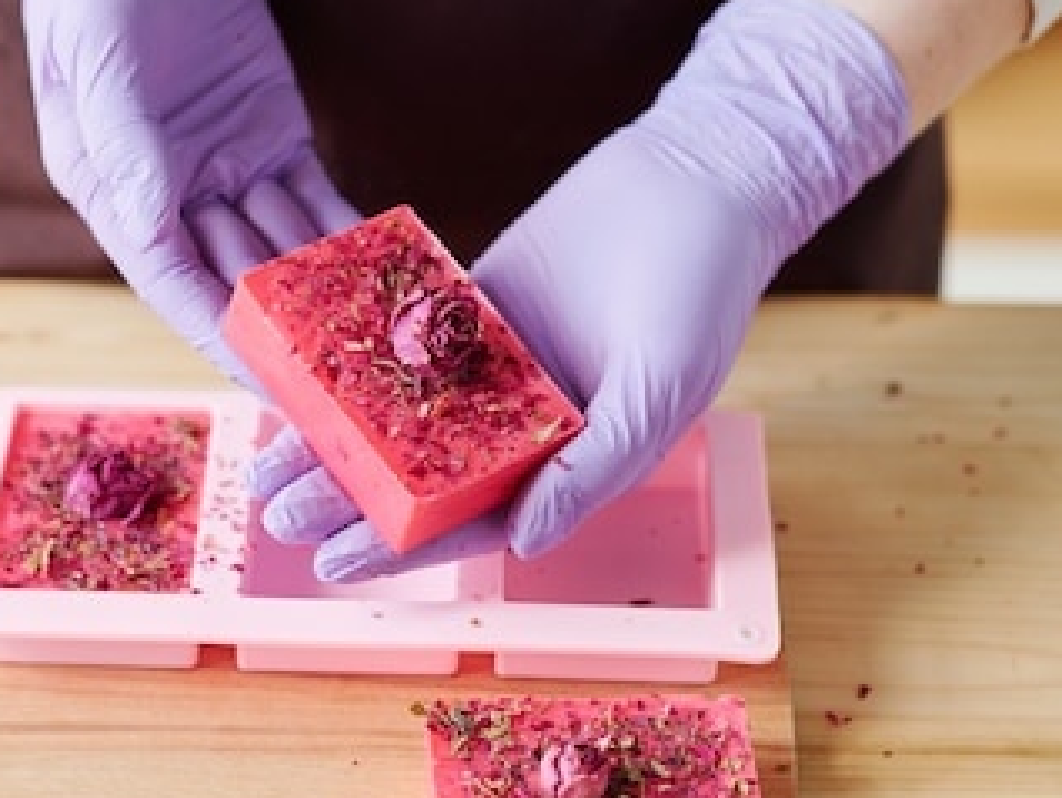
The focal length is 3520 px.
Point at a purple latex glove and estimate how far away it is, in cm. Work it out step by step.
Pixel: (649, 268)
Opposite edges: (362, 575), (863, 28)
Size in the image = sqrt((863 - 362)^2 + (575 - 28)^2) = 742 px
True size: about 20.3 cm
Distance from the camera = focal length * true size / size in the image = 3520 * 20.3 / 742 = 96.3 cm
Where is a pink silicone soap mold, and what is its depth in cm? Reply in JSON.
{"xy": [215, 575], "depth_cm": 91.8}
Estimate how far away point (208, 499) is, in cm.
94.0
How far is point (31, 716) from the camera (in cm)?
90.2
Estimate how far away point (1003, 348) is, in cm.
103.5
